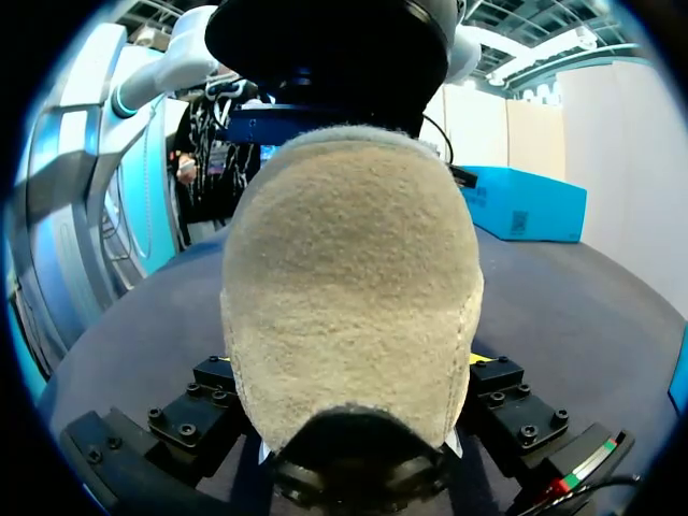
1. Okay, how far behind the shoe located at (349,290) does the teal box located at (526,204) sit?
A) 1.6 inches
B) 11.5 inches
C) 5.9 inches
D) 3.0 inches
B)
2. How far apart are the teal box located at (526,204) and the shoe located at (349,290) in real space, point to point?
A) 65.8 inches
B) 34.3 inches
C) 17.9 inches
C)
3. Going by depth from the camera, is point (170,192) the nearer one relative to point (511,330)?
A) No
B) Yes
A)
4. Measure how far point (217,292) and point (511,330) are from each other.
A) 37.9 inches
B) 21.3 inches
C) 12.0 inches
C)
